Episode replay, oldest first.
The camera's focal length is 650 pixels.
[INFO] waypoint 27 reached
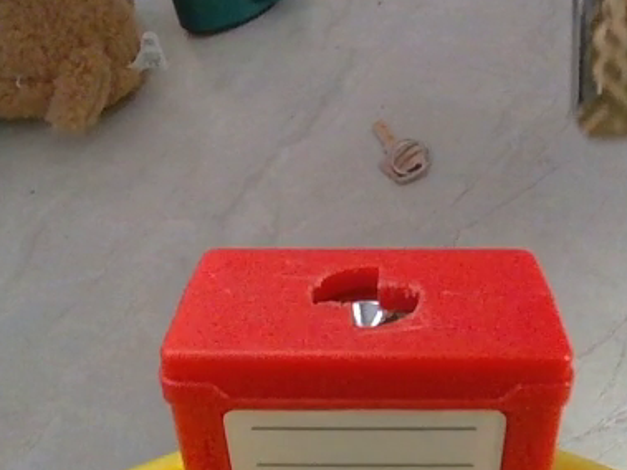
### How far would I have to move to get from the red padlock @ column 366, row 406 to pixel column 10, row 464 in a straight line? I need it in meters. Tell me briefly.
Somewhere around 0.268m.

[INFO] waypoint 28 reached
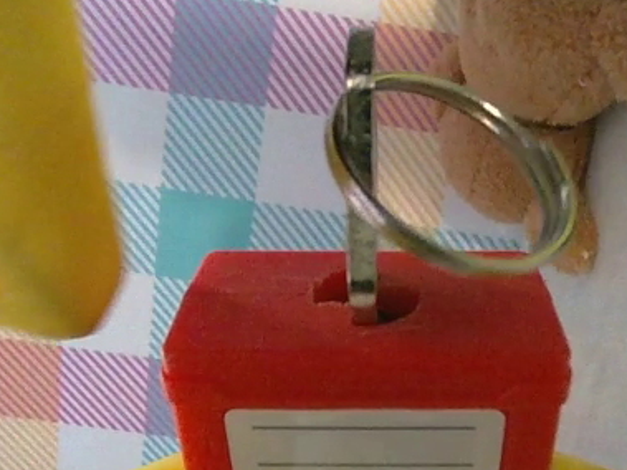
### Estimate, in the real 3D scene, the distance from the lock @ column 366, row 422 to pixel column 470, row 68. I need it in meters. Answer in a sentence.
It's about 0.407m.

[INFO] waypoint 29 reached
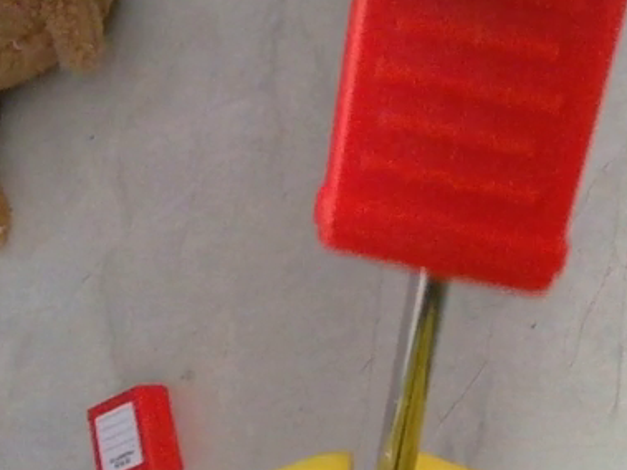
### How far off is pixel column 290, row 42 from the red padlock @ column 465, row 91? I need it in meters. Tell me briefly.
Best guess: 0.297m.

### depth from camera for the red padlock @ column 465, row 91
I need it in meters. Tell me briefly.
About 0.051m.

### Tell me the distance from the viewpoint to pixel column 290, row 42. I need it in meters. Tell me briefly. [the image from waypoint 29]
0.335m.

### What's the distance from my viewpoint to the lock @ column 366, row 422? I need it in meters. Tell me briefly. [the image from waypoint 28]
Approximately 0.061m.

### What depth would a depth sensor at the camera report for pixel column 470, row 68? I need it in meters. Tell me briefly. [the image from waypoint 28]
0.433m or so.

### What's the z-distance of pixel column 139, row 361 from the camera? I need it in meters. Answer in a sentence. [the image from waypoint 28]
It's 0.666m away.

